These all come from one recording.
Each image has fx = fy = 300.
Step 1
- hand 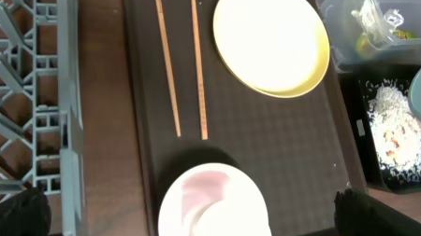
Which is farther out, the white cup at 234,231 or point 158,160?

point 158,160

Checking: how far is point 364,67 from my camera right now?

0.496 m

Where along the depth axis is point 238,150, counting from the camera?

0.398 m

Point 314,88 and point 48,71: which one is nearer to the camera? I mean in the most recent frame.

point 48,71

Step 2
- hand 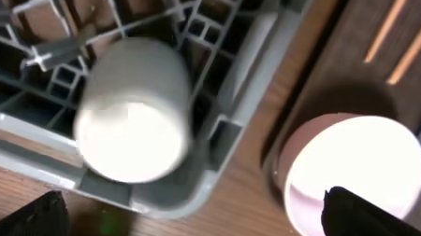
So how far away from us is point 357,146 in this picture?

0.286 m

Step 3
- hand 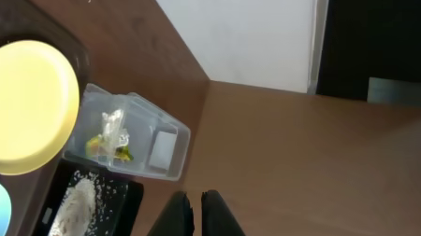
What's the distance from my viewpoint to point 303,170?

1.001 m

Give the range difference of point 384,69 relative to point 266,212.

-0.178 m

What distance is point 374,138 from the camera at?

0.977 m

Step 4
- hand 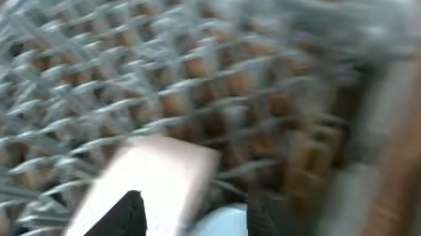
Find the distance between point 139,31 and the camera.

0.387 m

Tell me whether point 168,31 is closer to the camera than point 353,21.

nope

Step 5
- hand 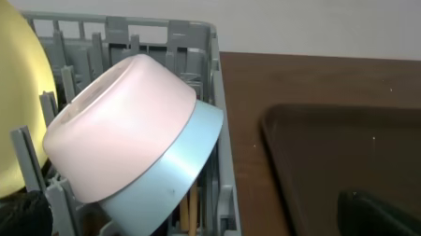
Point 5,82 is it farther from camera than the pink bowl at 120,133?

yep

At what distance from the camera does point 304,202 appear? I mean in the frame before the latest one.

0.305 m

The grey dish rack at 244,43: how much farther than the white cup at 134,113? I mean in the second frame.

0.041 m

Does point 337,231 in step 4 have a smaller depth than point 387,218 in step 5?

nope

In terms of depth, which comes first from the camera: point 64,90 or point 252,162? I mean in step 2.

point 64,90

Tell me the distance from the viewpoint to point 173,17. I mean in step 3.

0.774 m

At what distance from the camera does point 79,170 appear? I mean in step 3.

0.550 m

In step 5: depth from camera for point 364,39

0.628 m

